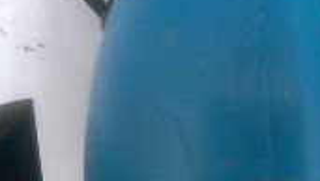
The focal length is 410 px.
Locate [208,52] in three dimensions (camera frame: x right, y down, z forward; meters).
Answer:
(0.009, -0.007, 0.072)

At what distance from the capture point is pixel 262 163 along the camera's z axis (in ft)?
0.217

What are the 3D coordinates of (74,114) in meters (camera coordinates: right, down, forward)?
(-0.067, 0.019, 0.321)

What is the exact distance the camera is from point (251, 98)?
0.226 ft

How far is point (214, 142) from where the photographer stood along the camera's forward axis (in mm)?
68

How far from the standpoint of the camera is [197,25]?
7.4 centimetres

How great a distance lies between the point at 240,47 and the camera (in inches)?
2.83

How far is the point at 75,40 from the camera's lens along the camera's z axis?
30.7 cm

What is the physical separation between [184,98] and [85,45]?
0.248 metres

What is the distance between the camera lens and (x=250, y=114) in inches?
2.68

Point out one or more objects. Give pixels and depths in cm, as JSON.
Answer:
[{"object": "bottle", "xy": [250, 92], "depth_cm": 6.9}]

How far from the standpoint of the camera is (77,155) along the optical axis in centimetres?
32.9
